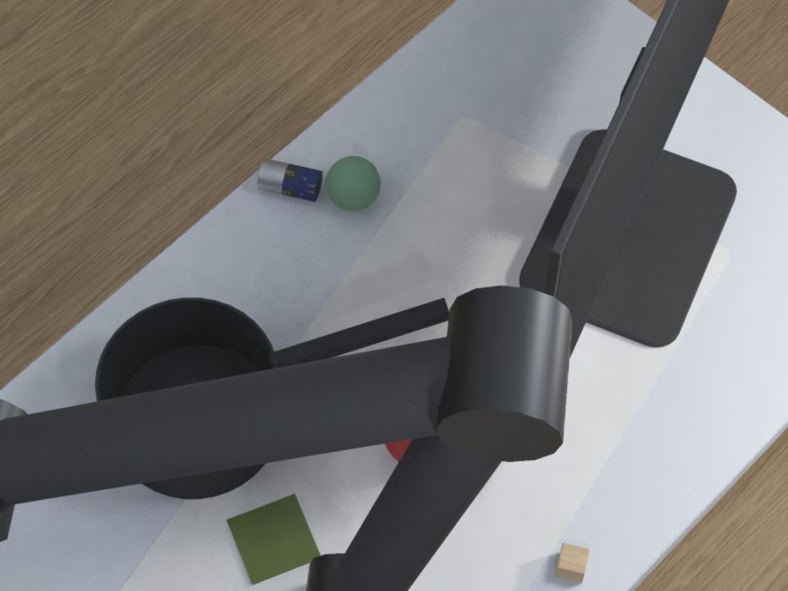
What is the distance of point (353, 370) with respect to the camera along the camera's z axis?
1099 millimetres

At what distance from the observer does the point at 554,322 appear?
1.07 meters

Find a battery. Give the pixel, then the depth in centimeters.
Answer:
[290,180], 189.0 centimeters

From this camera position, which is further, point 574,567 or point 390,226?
point 390,226

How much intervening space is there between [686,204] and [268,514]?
53.8cm

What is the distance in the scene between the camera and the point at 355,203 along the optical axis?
187.1 centimetres

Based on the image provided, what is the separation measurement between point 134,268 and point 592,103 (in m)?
0.86

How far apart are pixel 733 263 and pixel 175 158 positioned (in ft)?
3.45

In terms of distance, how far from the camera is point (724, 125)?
1958mm

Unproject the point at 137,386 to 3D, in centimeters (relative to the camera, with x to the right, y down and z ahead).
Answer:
(-25.1, 8.9, 180.9)

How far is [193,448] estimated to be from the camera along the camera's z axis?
1.14 metres

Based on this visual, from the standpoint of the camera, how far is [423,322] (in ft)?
5.63

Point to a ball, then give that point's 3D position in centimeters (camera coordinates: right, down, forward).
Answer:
[353, 183], at (-4.1, -11.3, 186.2)

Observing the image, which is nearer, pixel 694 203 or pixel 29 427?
pixel 29 427

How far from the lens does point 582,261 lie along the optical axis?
1519 millimetres

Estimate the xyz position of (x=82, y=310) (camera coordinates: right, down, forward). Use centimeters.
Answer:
(-43.2, 2.1, 256.3)

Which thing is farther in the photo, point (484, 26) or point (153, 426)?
point (484, 26)

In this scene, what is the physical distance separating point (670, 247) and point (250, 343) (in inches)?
17.28

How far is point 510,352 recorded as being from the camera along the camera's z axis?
1054 mm
